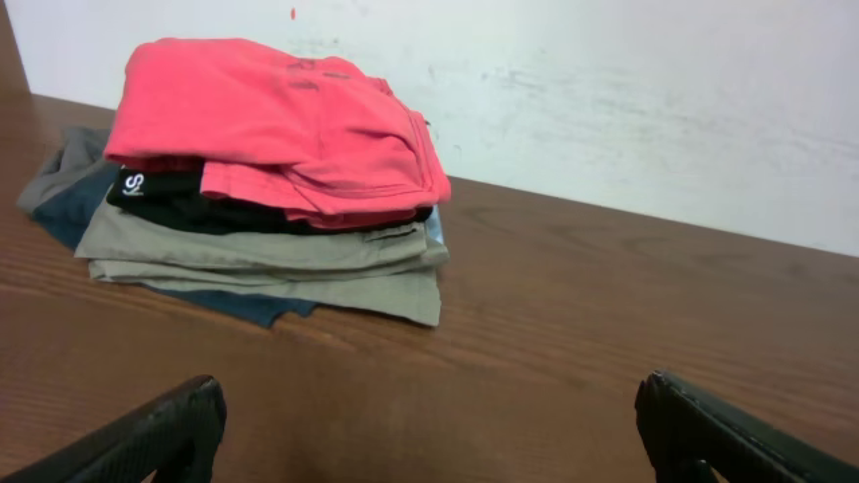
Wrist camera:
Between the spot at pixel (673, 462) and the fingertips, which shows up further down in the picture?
The spot at pixel (673, 462) is further down in the picture.

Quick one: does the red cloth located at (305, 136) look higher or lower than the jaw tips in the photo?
The red cloth located at (305, 136) is higher in the photo.

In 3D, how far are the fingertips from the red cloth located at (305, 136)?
Around 9.8 inches, I'd say.

